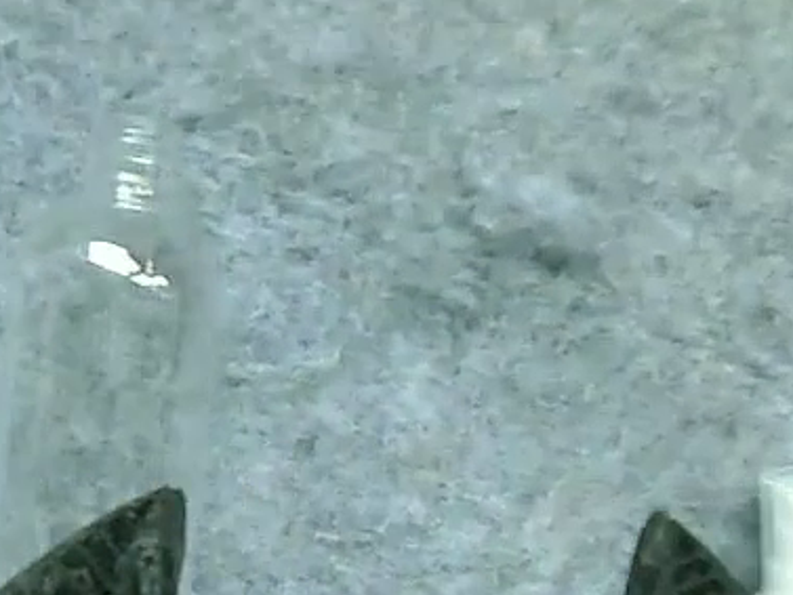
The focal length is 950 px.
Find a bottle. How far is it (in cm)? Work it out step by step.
Pixel: (108, 373)
Edge pixels: (5, 349), (215, 359)
Size in pixels = √((215 - 5)² + (359 - 349)²) = 210 px
Real size ≈ 4.7 cm
Depth = focal length × real size / size in pixels = 950 × 4.7 / 210 = 21.3 cm
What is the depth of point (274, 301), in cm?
20.0
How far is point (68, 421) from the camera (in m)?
0.21
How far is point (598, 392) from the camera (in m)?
0.19
